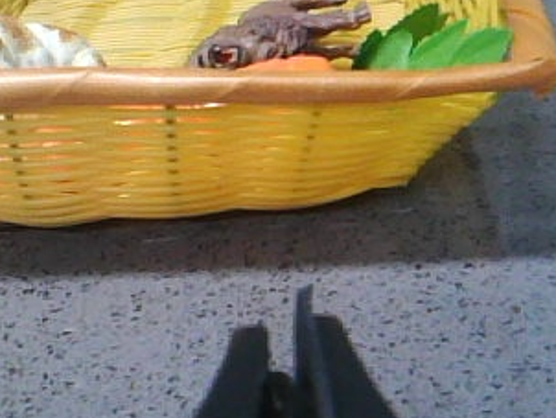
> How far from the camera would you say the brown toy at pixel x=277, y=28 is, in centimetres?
Estimated at 36.7 centimetres.
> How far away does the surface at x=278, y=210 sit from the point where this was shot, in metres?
Estimated at 0.316 metres.
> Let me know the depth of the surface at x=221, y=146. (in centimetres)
Roughly 26.3 centimetres.
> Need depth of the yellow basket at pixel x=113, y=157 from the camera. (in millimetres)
It's 263 millimetres away.
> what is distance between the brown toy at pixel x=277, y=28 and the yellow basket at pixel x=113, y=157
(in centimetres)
I get 12.9 centimetres.
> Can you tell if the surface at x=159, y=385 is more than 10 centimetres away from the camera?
yes
